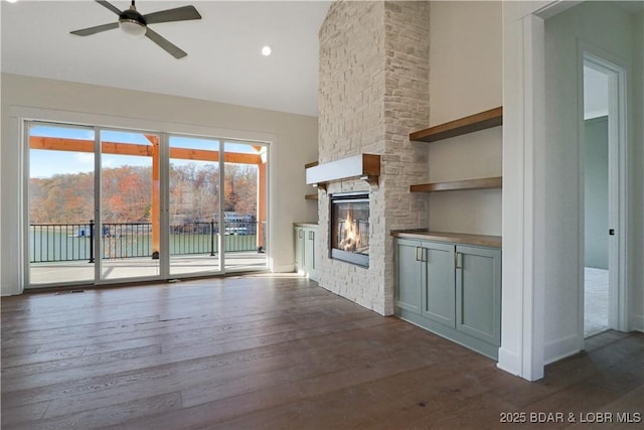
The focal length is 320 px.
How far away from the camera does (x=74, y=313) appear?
359 cm

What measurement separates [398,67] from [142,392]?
3716 mm

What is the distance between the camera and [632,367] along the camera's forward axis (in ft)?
7.62

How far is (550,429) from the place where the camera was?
1.69m

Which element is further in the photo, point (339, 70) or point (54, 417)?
point (339, 70)

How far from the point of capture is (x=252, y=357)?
2.51 meters

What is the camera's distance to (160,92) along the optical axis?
5141mm

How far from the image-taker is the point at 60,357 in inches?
98.7

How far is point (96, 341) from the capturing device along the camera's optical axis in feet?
9.24

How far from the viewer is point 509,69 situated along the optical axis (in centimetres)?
229

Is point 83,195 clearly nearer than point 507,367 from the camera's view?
No

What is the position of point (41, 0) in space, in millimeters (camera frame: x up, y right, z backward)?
(2406, -3146, -3641)

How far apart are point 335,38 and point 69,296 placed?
16.4ft

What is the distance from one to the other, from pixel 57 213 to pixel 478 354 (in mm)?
5716

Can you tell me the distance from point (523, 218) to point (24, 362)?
3.75 metres

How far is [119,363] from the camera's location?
7.97 ft

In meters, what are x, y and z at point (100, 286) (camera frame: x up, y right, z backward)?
(-1.08, -3.34, -4.88)

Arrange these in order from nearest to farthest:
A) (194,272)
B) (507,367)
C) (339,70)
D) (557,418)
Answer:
(557,418), (507,367), (339,70), (194,272)

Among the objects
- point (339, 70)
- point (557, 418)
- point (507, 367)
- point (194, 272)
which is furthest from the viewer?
point (194, 272)

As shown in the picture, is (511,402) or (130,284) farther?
(130,284)

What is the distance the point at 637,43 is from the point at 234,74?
4860 millimetres

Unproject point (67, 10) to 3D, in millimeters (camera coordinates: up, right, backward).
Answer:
(2367, -2944, -3758)

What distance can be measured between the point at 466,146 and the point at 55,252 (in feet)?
19.7
